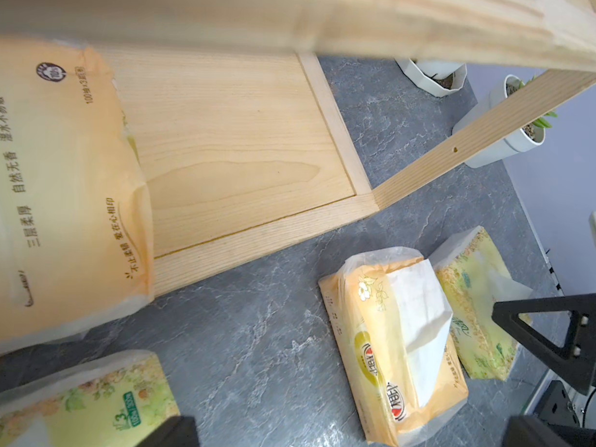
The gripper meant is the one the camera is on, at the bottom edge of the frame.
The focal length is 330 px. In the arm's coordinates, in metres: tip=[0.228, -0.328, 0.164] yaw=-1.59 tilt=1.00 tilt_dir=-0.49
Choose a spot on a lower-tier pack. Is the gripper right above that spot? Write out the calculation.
Lower-tier pack: pixel (1, 187)
Where the gripper would land: (211, 409)
Error right in the image ~ -0.111 m
Error up in the image ~ 0.084 m
Image right, in the arm's axes = (cos(yaw), sin(yaw)) = (cos(-1.59), sin(-1.59)) = (-0.019, -1.000)
Image up, in the arm's axes = (-sin(yaw), cos(yaw)) = (1.000, -0.019)
Move = error right * image right + error up * image up = -0.111 * (-0.019, -1.000) + 0.084 * (1.000, -0.019) = (0.086, 0.109) m
Goal = tip + move = (0.228, -0.328) + (0.086, 0.109) = (0.314, -0.219) m
Distance to move = sqrt(0.086**2 + 0.109**2) = 0.139 m
Lined up (within 0.02 m)? 0.139 >= 0.02, so no
